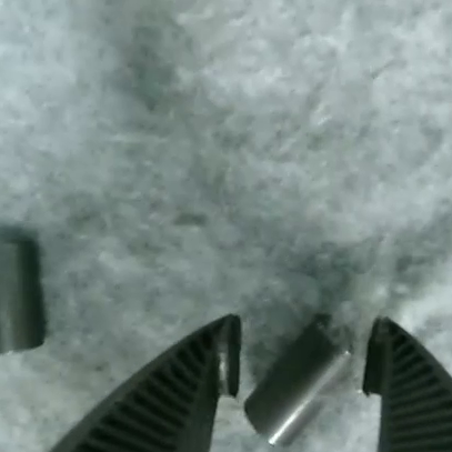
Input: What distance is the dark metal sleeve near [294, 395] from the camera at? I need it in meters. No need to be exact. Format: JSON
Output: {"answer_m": 0.13}
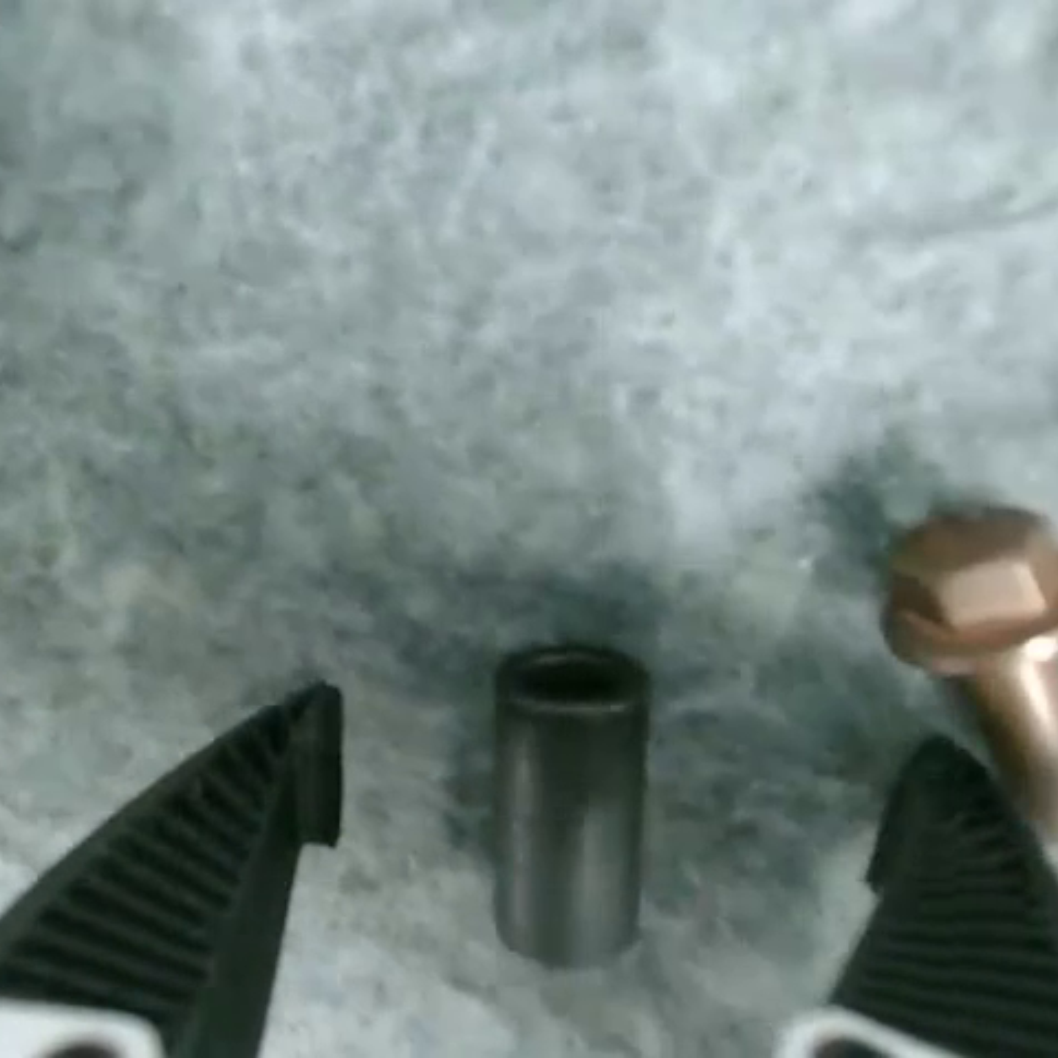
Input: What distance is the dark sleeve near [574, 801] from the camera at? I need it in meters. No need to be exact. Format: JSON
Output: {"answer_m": 0.11}
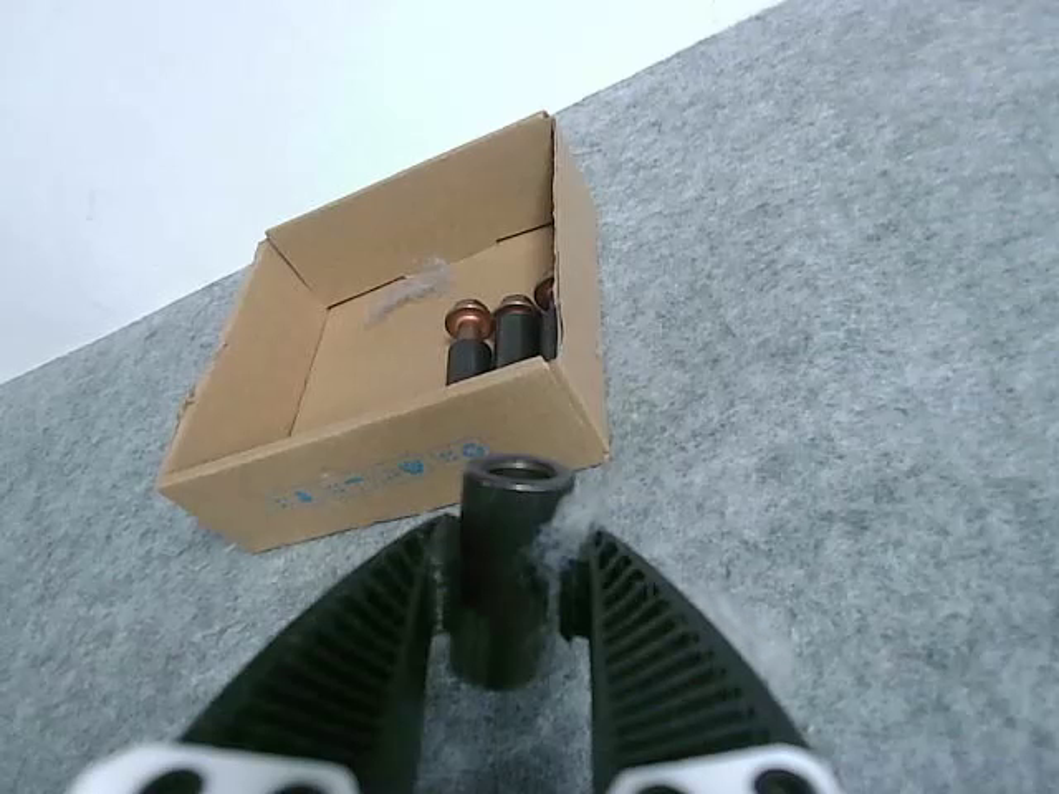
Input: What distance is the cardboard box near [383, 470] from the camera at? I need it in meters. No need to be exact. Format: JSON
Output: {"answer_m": 0.24}
